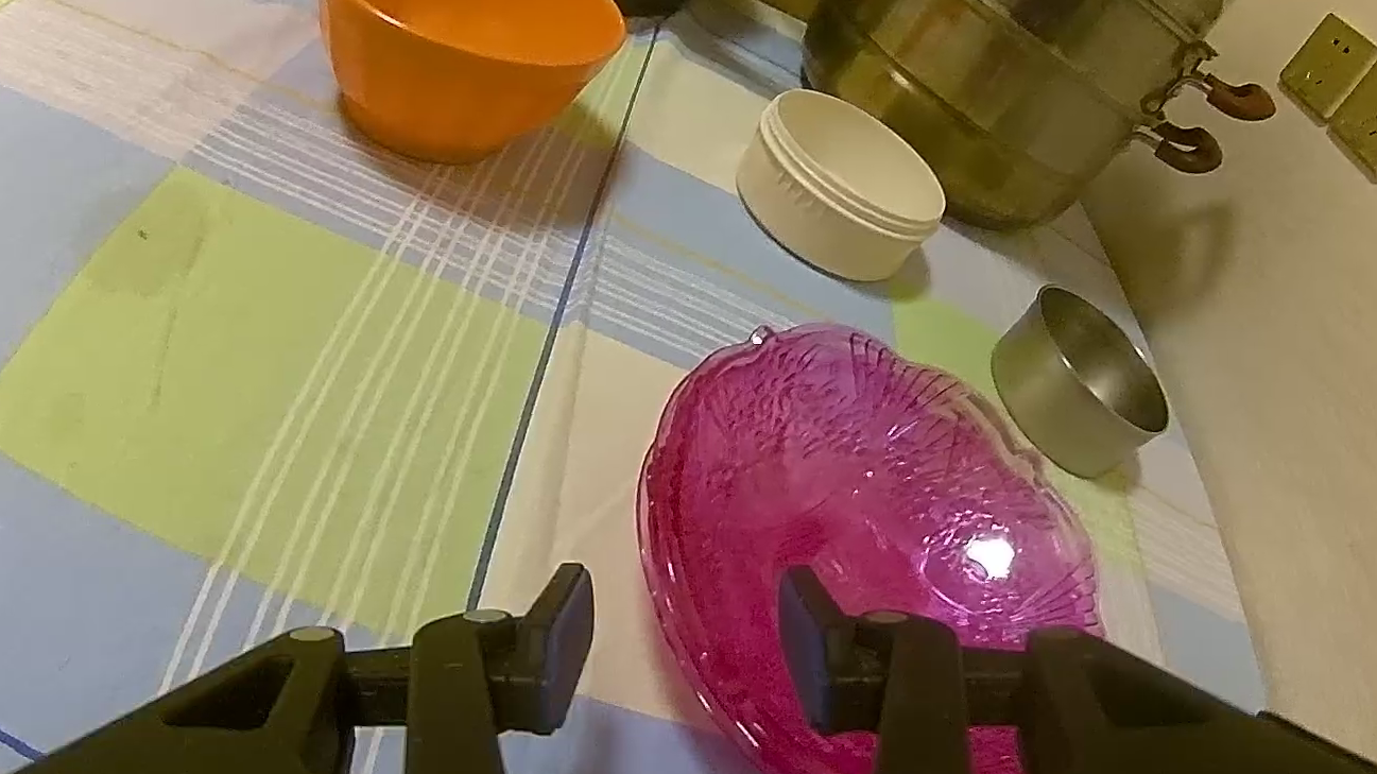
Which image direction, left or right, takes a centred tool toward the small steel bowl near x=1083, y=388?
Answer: Right.
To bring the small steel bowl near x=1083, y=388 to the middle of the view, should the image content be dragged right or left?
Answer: Left.
